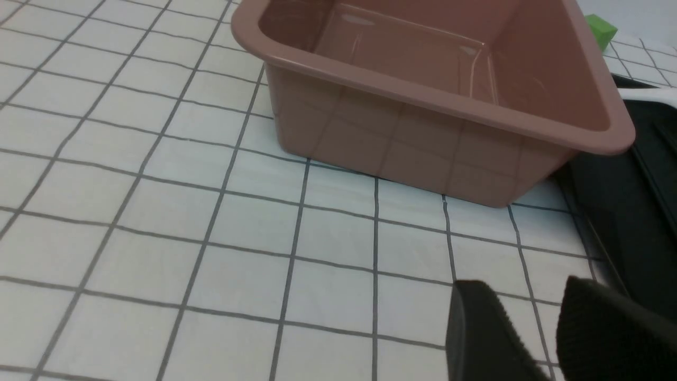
I'd like to know which is nearer the camera: pixel (457,142) or pixel (356,362).
I'd say pixel (356,362).
Need depth of pixel (173,186) from the camera.
27.9 centimetres from the camera.
Depth check: which is nearer the camera, pixel (553,274) or pixel (305,272)?
Pixel (305,272) sits closer.
depth of pixel (492,269)
Its depth is about 29.1 centimetres.
What's the camera's distance to pixel (636,257)?
Roughly 30.9 centimetres from the viewpoint.
Give an estimate of the distance between pixel (492,269) and pixel (636,257).
~10.0 centimetres
